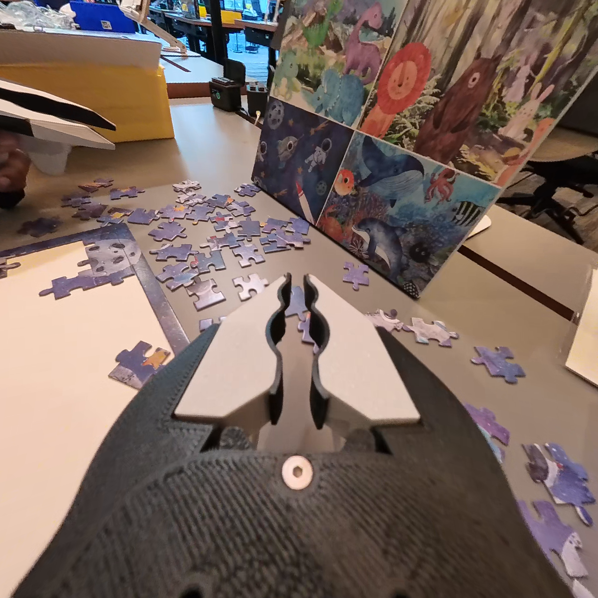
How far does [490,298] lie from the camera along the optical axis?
0.867 feet

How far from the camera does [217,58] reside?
132.9cm

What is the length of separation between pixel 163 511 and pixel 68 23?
7.416ft

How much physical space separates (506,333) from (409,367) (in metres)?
0.22

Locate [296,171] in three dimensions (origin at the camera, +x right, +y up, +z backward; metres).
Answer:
(-0.003, 0.165, -0.325)

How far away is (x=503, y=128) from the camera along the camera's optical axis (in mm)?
184

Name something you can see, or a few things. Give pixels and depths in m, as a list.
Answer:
- yellow bin (129, 97): 0.409 m
- upright picture box (404, 145): 0.232 m
- puzzle board (64, 356): 0.185 m
- paper sheet (586, 339): 0.234 m

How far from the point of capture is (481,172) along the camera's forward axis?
0.20 m

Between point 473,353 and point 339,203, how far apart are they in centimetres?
20.3

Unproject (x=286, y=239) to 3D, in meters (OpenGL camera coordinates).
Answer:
(-0.015, 0.070, -0.297)

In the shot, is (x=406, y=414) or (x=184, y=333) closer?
(x=406, y=414)

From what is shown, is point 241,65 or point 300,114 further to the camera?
point 241,65

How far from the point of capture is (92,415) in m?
0.16

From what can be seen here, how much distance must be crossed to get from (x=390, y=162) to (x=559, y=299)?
0.773 ft

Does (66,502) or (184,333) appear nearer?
(66,502)

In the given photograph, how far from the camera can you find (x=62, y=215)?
29.6 centimetres

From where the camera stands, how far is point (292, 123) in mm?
313

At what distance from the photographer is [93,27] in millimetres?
1345
